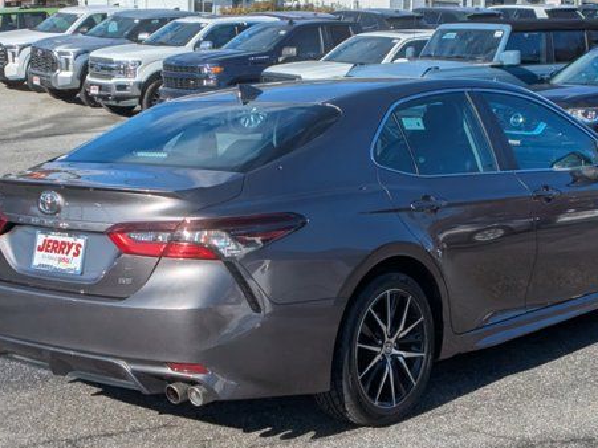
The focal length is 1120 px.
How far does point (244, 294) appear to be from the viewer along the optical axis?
4.63 metres

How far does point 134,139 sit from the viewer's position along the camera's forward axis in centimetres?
576

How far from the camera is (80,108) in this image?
23.3m

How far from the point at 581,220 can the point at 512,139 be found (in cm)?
66

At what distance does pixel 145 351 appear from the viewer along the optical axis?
467cm

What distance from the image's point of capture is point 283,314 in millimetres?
4716

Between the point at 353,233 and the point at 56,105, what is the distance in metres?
19.6

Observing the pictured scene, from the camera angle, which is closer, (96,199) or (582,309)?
(96,199)

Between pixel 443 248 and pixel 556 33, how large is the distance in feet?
39.6

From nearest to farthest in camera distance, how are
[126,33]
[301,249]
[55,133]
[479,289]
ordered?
[301,249] → [479,289] → [55,133] → [126,33]

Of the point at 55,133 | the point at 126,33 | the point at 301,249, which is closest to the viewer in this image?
the point at 301,249

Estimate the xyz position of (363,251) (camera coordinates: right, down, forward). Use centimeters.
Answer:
(29, 12, 499)

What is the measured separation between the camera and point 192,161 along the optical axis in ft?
17.3

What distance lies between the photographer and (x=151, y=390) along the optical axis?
15.6ft

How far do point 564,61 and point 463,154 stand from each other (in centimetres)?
1156

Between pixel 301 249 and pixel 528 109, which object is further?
pixel 528 109

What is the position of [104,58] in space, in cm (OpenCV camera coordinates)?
(-360, -305, 2089)

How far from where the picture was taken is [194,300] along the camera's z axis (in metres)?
4.58

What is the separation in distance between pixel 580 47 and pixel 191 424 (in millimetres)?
13146

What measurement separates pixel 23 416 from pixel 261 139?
1.77 meters

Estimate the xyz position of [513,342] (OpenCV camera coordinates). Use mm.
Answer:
(1311, 725, 6836)

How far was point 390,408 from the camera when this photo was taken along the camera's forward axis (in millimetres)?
5272

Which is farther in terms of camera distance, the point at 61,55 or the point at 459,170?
the point at 61,55
